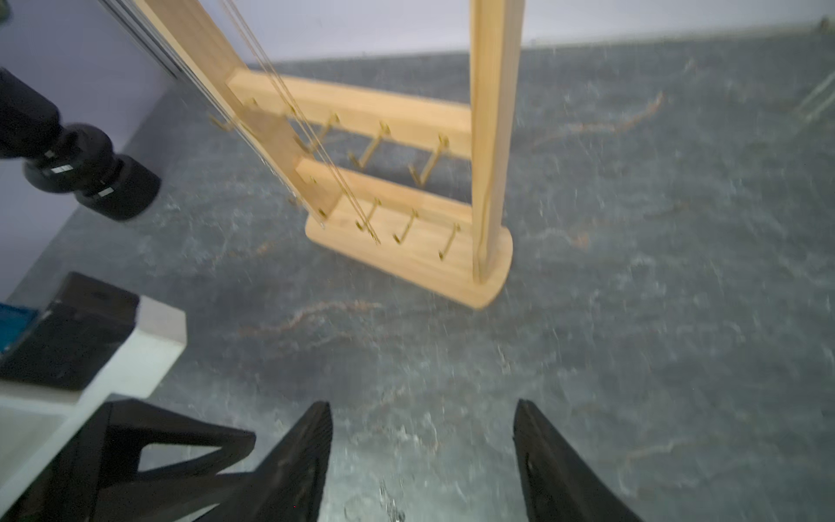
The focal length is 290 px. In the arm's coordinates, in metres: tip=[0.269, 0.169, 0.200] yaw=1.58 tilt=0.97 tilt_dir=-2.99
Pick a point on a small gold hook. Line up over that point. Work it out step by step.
Small gold hook: pixel (401, 238)
Going straight down, the gripper lands at: (465, 422)
Gap right in the picture ≈ -0.058 m
Gap up in the picture ≈ 0.173 m
Picture right, in the arm's axes = (cos(yaw), sin(yaw)) = (cos(1.58), sin(1.58)) = (-0.009, 1.000)
Picture up, in the arm's axes = (-sin(yaw), cos(yaw)) = (-1.000, -0.009)
Move = gap right × picture right + gap up × picture up = -0.058 × (-0.009, 1.000) + 0.173 × (-1.000, -0.009) = (-0.172, -0.060) m
New position = tip + move = (0.269, 0.169) + (-0.172, -0.060) = (0.097, 0.109) m
Length of the move = √((-0.172)² + (-0.060)²) = 0.182 m
Lined up to begin with (within 0.02 m)? 0.182 ≥ 0.02, so no
